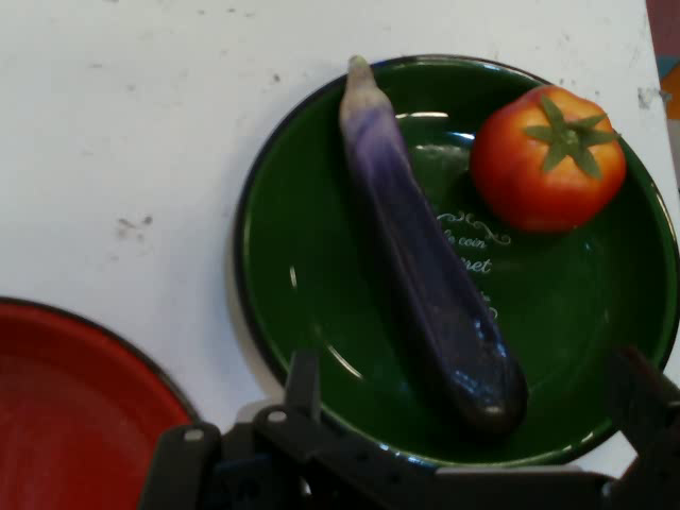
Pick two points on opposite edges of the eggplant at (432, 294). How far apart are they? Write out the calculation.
True size ≈ 18.2 cm
Edge pixels: (340, 106), (502, 436)
Size in pixels = √((502 − 340)² + (436 − 106)²) = 368 px
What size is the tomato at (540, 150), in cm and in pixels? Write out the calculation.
True size ≈ 7.0 cm
Edge pixels: (511, 103), (584, 222)
Size in pixels = √((584 − 511)² + (222 − 103)²) = 140 px
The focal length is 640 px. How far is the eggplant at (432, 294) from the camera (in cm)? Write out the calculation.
Depth = focal length × true size ÷ size in pixels = 640 × 18.2 ÷ 368 = 31.7 cm
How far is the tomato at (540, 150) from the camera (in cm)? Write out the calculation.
Depth = focal length × true size ÷ size in pixels = 640 × 7.0 ÷ 140 = 32.0 cm
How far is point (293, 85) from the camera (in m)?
0.385
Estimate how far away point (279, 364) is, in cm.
29.1
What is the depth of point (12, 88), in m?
0.365
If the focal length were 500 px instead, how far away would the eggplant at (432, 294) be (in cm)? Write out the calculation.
Depth = focal length × true size ÷ size in pixels = 500 × 18.2 ÷ 368 = 24.7 cm
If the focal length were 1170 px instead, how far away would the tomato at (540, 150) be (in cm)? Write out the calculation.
Depth = focal length × true size ÷ size in pixels = 1170 × 7.0 ÷ 140 = 58.5 cm
